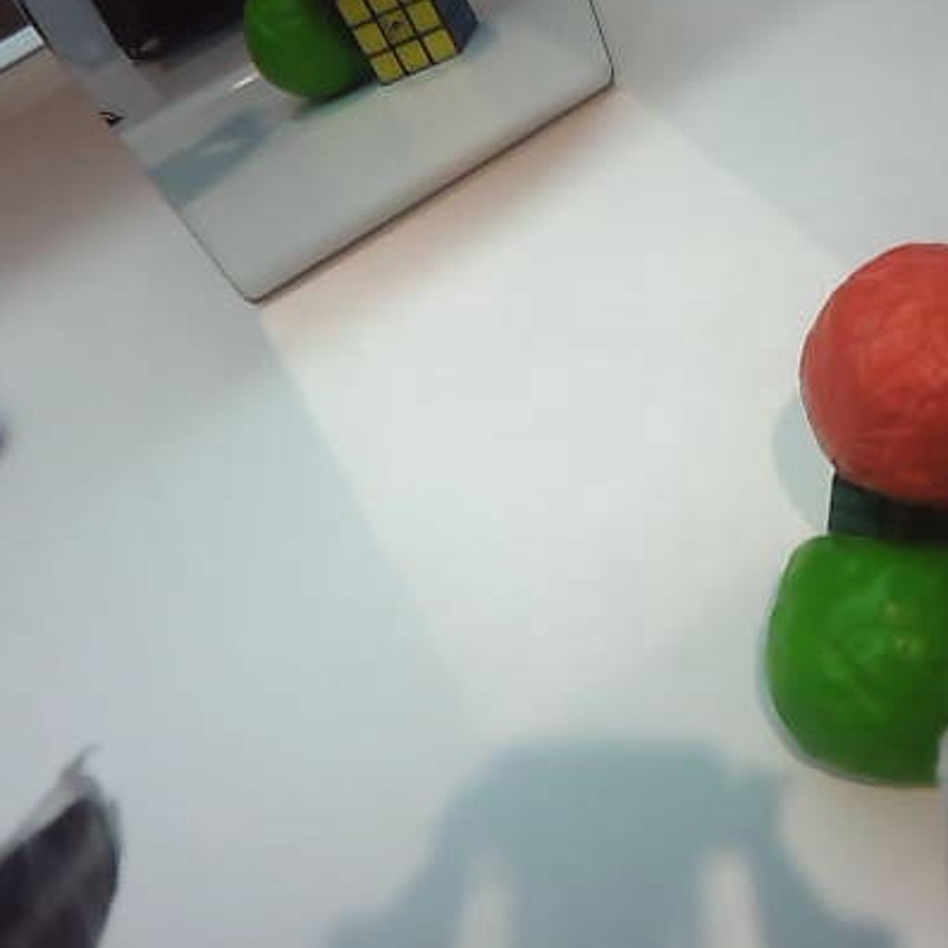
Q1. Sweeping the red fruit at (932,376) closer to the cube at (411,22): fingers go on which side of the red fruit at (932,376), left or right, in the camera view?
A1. Right.

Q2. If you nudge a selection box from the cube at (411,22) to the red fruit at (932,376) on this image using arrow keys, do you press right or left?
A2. Right.

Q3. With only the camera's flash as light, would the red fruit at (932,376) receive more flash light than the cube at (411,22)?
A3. Yes.

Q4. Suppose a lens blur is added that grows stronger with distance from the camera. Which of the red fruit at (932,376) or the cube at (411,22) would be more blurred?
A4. The cube.

